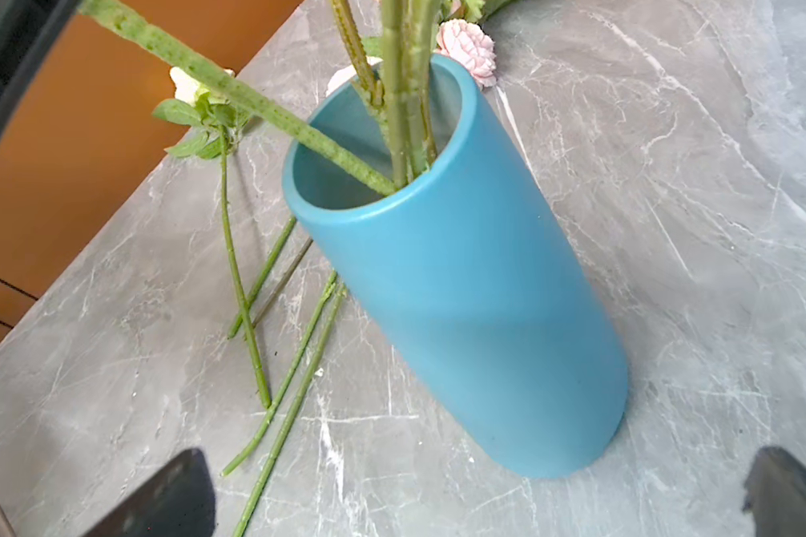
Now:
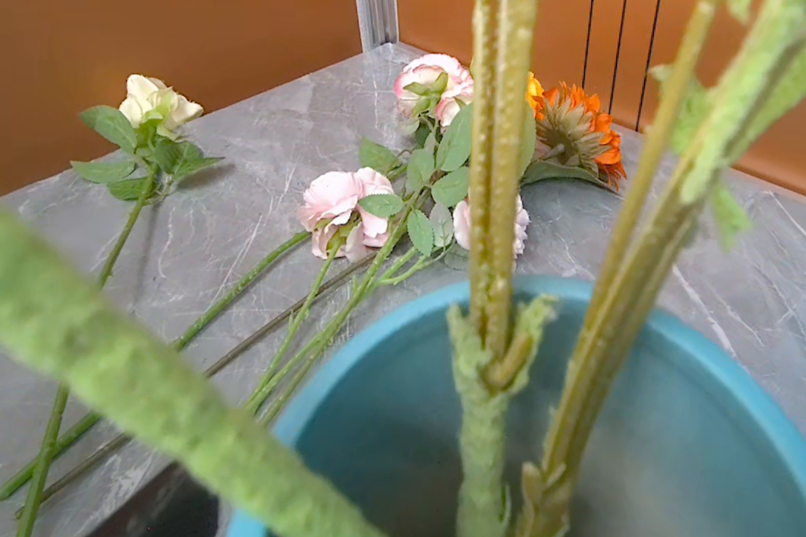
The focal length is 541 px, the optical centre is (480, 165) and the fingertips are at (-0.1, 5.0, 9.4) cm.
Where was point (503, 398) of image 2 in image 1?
[381, 100]
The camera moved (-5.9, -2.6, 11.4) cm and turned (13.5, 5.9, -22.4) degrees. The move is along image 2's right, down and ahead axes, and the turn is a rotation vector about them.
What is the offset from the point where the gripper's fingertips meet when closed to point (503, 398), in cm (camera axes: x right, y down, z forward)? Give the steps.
Same point in image 1: (381, 100)
Lens distortion: small, but non-square pixels can throw off triangulation
Depth by eye ≈ 8.1 cm
Right of the camera ≈ 0.3 cm
Down from the camera ≈ 3.3 cm
From the fingertips = (right, down, depth) - fingertips = (0.3, 3.3, 8.1) - (-0.1, 5.0, 9.4) = (0.4, -1.7, -1.3) cm
Would the fingertips close on that exact spot? no
